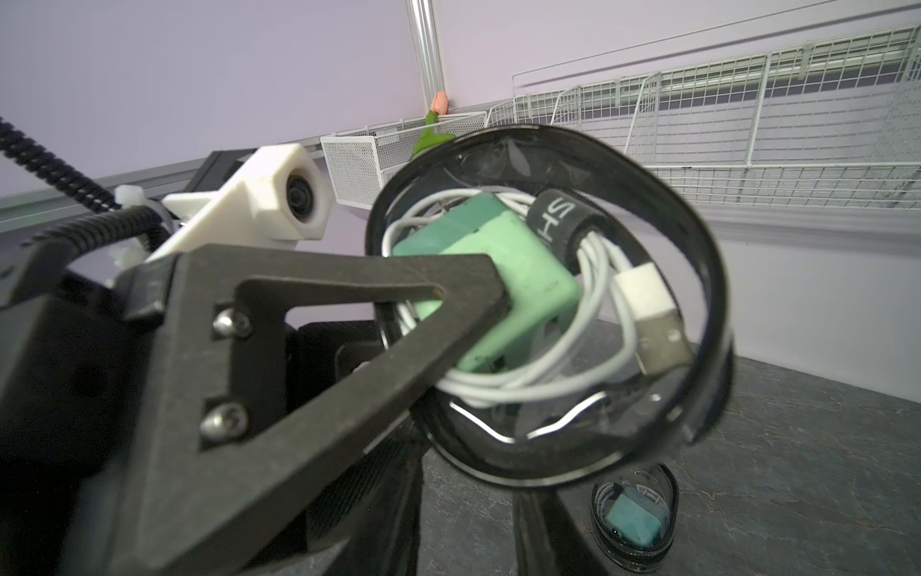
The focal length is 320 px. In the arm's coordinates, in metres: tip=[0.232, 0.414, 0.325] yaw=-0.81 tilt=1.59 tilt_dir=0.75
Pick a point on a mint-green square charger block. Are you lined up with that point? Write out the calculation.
Mint-green square charger block: pixel (524, 270)
Where the gripper would land if lowered straight down: (464, 464)
Gap right in the picture ≈ 0.025 m
Gap up in the picture ≈ 0.013 m
Picture right, in the arm's axes = (cos(yaw), sin(yaw)) = (cos(-0.81), sin(-0.81)) = (0.689, -0.724)
Picture up, in the arm's axes = (-sin(yaw), cos(yaw)) = (0.724, 0.689)
Move = gap right × picture right + gap up × picture up = 0.025 × (0.689, -0.724) + 0.013 × (0.724, 0.689) = (0.027, -0.009) m
Goal = tip + move = (0.232, 0.414) + (0.027, -0.009) = (0.259, 0.405) m
Distance to move = √(0.027² + (-0.009)²) = 0.028 m
Lined up (within 0.02 m)? 0.028 ≥ 0.02, so no
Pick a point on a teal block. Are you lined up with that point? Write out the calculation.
Teal block: pixel (632, 516)
Where the gripper would land if lowered straight down: (464, 464)
Gap right in the picture ≈ 0.119 m
Gap up in the picture ≈ 0.135 m (as if seen from straight overhead; perspective puts the point's pixel below the landing spot)
Picture right, in the arm's axes = (cos(yaw), sin(yaw)) = (cos(-0.81), sin(-0.81)) = (0.689, -0.724)
Picture up, in the arm's axes = (-sin(yaw), cos(yaw)) = (0.724, 0.689)
Move = gap right × picture right + gap up × picture up = 0.119 × (0.689, -0.724) + 0.135 × (0.724, 0.689) = (0.180, 0.007) m
Goal = tip + move = (0.232, 0.414) + (0.180, 0.007) = (0.412, 0.421) m
Distance to move = √(0.180² + 0.007²) = 0.180 m
Lined up (within 0.02 m)? 0.180 ≥ 0.02, so no
